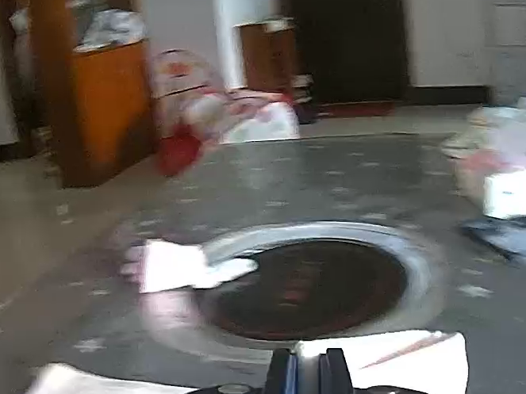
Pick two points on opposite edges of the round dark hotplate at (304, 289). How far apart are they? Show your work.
Physical span ≈ 22.2 cm
Edge pixels: (199, 298), (407, 281)
Span in the image = √((407 − 199)² + (298 − 281)²) = 209 px
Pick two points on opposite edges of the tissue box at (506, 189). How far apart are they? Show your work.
Physical span ≈ 7.2 cm
Edge pixels: (506, 160), (506, 218)
Span in the image = 218 − 160 = 58 px
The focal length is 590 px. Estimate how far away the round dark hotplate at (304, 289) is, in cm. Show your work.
Depth = focal length × physical span / span in the image = 590 × 22.2 / 209 = 62.7 cm
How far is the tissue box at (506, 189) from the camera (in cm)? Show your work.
Depth = focal length × physical span / span in the image = 590 × 7.2 / 58 = 73.2 cm
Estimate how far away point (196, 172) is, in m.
1.069
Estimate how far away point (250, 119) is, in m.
3.126
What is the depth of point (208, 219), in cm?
83.8
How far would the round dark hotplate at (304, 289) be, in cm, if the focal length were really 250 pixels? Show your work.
Depth = focal length × physical span / span in the image = 250 × 22.2 / 209 = 26.6 cm
